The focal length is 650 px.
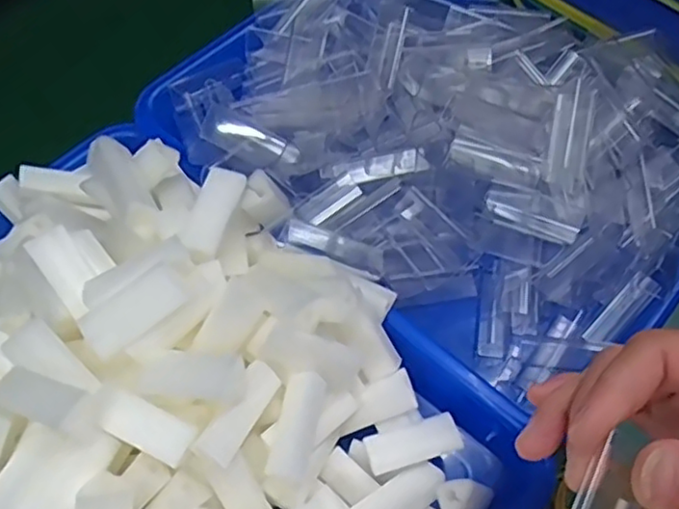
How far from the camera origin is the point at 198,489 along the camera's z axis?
0.914 ft

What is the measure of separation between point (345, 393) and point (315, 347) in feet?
0.096

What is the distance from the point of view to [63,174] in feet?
1.237

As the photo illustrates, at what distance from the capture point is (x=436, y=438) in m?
0.309

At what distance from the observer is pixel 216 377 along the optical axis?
0.271 meters

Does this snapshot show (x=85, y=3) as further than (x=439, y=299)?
Yes

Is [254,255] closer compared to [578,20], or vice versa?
[254,255]

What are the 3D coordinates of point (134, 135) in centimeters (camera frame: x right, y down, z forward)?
(-12.1, -7.0, 40.7)

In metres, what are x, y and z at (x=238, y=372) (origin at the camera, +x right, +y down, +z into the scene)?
(-0.042, 0.049, 0.272)

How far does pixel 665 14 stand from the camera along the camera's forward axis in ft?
1.271

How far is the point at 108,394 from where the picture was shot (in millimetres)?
277

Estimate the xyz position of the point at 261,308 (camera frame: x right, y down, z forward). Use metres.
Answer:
(-0.034, 0.024, 0.290)

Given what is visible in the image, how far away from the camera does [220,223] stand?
0.311 metres

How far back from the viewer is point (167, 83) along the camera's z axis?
1.420 ft

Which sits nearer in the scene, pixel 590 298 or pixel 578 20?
pixel 590 298

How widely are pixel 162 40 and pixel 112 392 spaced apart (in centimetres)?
211.1

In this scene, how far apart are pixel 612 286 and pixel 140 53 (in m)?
2.120

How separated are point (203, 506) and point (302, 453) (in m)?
0.048

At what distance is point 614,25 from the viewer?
41.6cm

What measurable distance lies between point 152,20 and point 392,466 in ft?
7.119

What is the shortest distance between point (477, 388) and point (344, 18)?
0.860ft

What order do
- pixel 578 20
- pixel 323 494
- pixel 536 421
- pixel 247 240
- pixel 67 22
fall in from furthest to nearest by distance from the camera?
pixel 67 22 > pixel 578 20 > pixel 247 240 > pixel 323 494 > pixel 536 421

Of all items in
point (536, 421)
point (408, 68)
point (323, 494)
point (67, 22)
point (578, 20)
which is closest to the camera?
point (536, 421)
